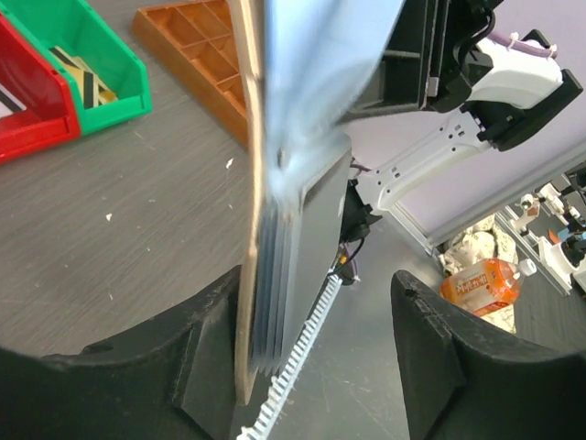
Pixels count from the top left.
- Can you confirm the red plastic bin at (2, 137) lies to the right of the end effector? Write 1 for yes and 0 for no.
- 0
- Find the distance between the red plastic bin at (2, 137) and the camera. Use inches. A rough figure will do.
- 16 in
